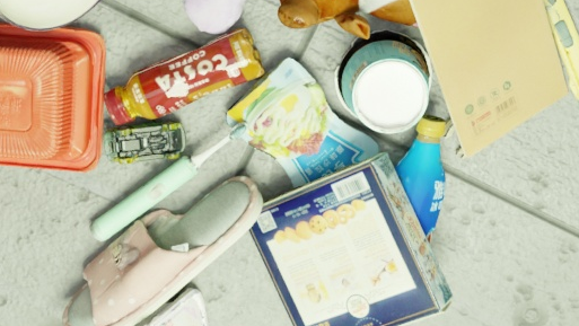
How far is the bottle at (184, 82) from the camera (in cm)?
114.0
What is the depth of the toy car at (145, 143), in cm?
116.5
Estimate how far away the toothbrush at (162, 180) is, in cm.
117.2
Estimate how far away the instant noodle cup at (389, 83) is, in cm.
111.3
